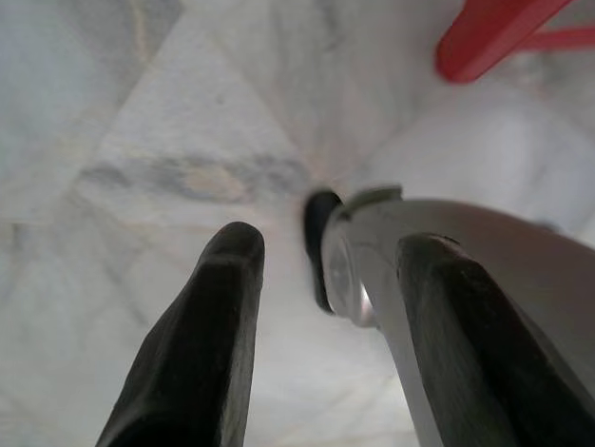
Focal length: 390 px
Please tell me the depth of the spot at x=350, y=412 as seen from the camera. 665 mm.
Compute the depth of the spot at x=140, y=42 in camera coordinates. 624 mm.
Work out how far the spot at x=279, y=368 is from the camera's viewpoint. 664 mm.
camera to the spot at x=339, y=100 distance pls 614 mm.
The spot at x=402, y=133 from the spot at x=279, y=368, distance? 447 mm.
Has the spot at x=76, y=48 got more than 340 mm of space between it and the camera? Answer yes or no. Yes.
Please tell me the depth of the spot at x=268, y=198 as seen from the camera. 635 mm.
